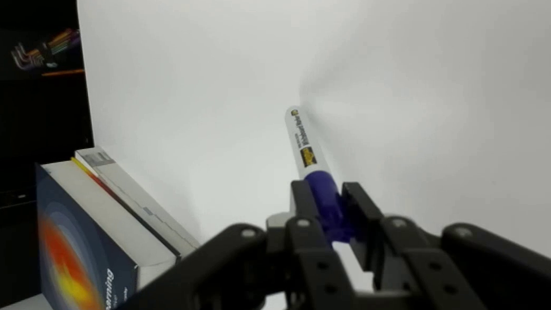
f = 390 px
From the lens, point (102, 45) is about 46.1 cm away.
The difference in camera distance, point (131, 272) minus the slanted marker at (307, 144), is 13.6 cm.
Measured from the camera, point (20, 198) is 69.5 cm away.
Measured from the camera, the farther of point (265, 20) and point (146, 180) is point (146, 180).
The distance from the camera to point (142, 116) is 42.9 cm.
